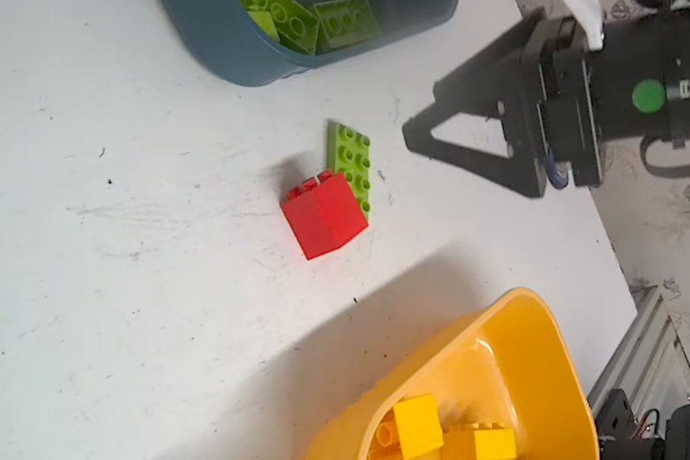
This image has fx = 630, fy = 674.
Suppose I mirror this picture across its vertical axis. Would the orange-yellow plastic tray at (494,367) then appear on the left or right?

left

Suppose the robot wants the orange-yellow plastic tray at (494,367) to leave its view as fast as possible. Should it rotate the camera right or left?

left

